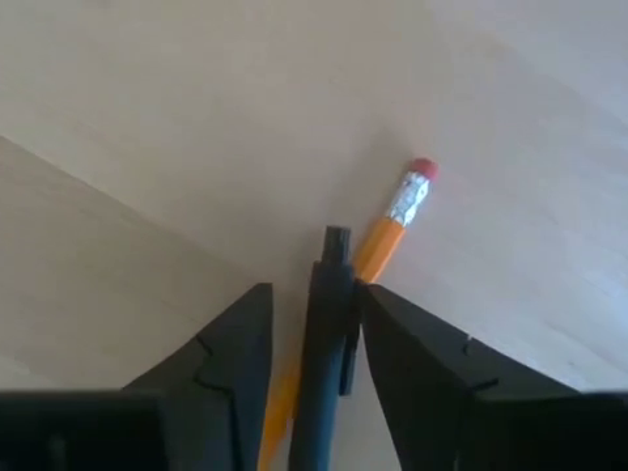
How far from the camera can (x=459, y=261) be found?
0.128 m

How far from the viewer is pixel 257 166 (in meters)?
0.120

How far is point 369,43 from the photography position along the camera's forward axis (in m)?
0.126

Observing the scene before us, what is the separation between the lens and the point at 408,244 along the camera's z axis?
0.412 feet

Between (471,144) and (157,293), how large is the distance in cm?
10.1

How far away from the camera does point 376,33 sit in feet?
0.415

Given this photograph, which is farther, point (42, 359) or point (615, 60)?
point (615, 60)

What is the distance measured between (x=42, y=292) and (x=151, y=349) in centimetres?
3.3

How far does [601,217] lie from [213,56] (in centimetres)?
12.6

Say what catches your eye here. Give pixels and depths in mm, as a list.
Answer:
- thin black pen (326,343): 112 mm

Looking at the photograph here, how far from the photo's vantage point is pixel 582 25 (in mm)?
137

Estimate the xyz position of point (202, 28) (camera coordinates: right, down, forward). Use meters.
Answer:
(-0.032, -0.059, 0.119)

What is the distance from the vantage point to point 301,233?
121 mm

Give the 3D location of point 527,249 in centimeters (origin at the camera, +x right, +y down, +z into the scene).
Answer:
(6.4, 0.4, 13.1)

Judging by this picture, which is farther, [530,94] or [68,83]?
[530,94]

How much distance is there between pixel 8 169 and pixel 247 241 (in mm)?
68

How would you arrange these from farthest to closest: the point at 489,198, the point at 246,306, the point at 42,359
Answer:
the point at 489,198 > the point at 42,359 > the point at 246,306

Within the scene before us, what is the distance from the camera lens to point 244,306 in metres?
0.085
